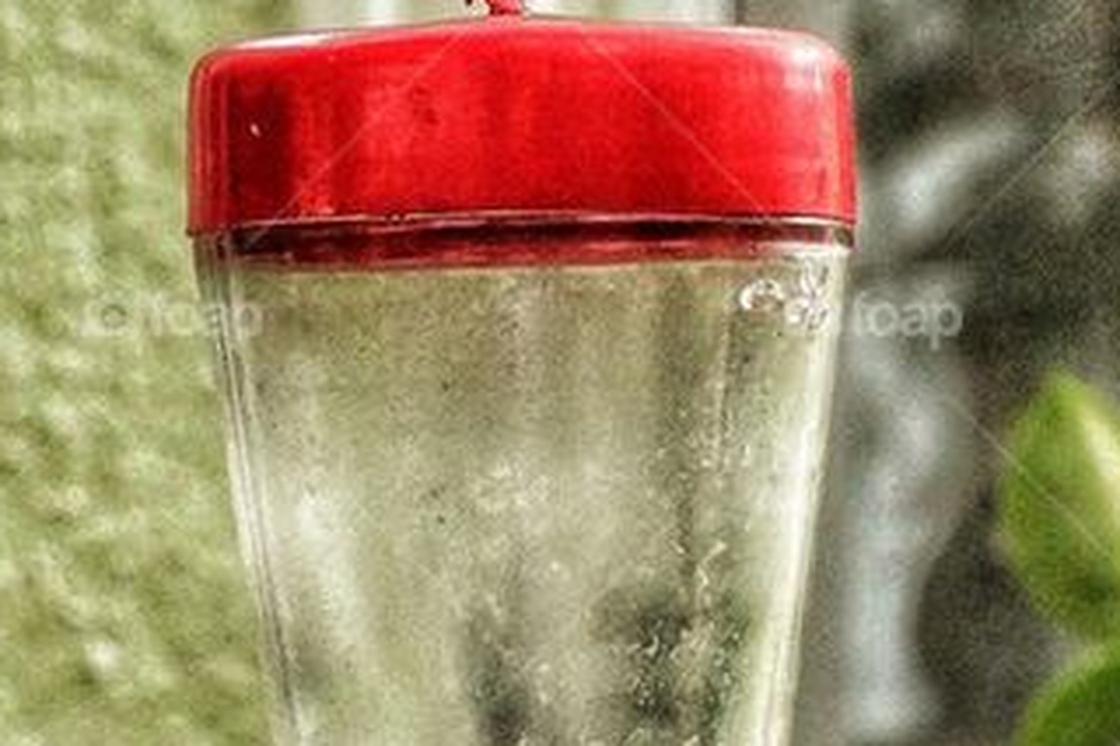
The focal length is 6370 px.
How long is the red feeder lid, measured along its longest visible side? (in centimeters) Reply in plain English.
I'd guess 7.7 centimetres.
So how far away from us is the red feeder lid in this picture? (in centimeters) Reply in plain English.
Estimated at 74.3 centimetres.
